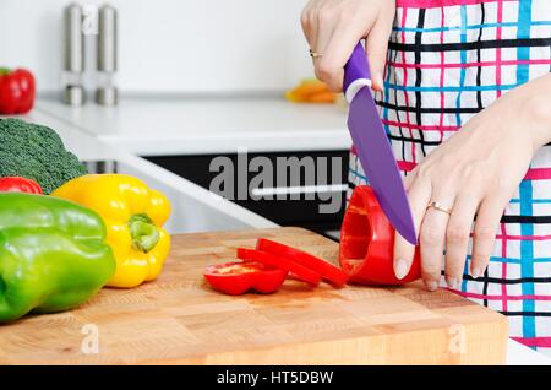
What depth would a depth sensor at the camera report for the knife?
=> Approx. 4.5 feet.
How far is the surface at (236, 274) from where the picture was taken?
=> Approx. 4.5 feet.
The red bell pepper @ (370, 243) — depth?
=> Approx. 4.6 feet.
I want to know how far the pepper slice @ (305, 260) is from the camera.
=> Approx. 4.6 feet.
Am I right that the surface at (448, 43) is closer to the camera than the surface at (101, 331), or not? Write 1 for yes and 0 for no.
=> 0
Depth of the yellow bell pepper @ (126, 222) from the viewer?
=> Approx. 4.7 feet.
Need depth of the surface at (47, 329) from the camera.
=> Approx. 4.2 feet.
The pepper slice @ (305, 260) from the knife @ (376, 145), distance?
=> Approx. 0.4 feet.
